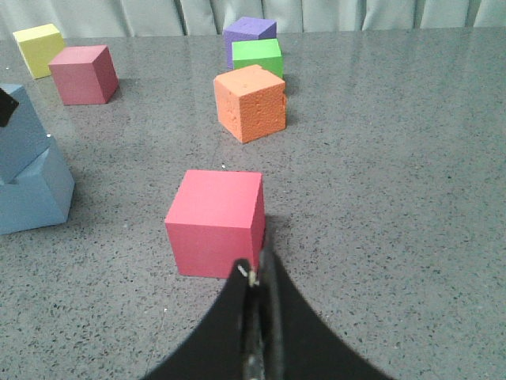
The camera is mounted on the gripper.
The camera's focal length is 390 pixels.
Is it true that the plain blue block at (x=24, y=138) is anywhere but the right half of the image?

Yes.

Viewed from the camera, which direction does the plain blue block at (x=24, y=138) move if it trades places with the notched block at (x=248, y=93): right or left?

Right.

Would the notched block at (x=248, y=93) lead if the notched block at (x=248, y=93) and the pink cube at (x=215, y=221) got reeled in toward the camera together?

No.

